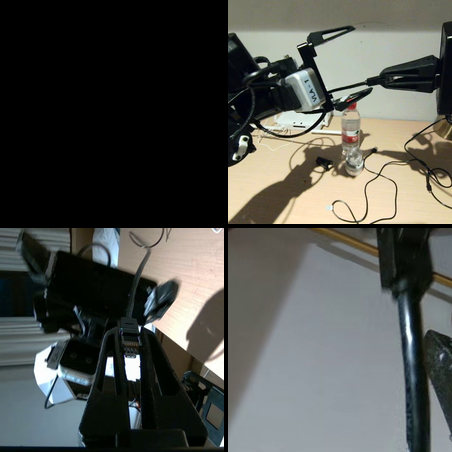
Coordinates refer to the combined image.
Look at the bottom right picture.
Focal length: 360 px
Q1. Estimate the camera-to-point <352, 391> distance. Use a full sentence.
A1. Point <352, 391> appears at a camera distance of 0.528 m.

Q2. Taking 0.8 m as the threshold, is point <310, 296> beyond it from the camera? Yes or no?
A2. no

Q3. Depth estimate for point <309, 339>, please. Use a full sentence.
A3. The distance from the camera to point <309, 339> is 0.547 m.

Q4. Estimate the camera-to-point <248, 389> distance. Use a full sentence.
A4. From the lens, point <248, 389> is about 0.468 m away.

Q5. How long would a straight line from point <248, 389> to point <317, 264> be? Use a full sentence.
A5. The distance from point <248, 389> to point <317, 264> is 0.266 m.

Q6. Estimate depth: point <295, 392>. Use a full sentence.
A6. The camera sees point <295, 392> at a depth of 0.493 m.

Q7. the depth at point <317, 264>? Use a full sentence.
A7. From the lens, point <317, 264> is about 0.629 m away.

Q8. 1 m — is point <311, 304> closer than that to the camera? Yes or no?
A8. yes

